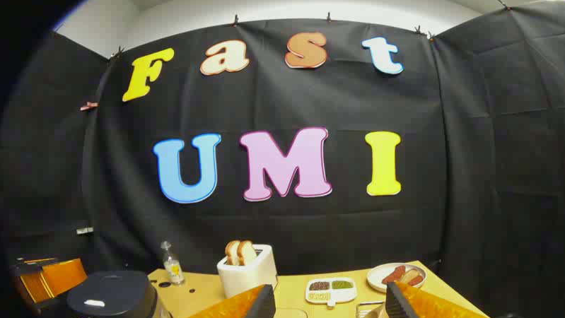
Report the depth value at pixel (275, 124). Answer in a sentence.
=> Pixel (275, 124) sits about 932 millimeters away.
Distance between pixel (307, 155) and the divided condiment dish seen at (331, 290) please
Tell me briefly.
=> Looks like 587 millimeters.
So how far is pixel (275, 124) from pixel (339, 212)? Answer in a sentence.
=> It's about 488 millimeters.
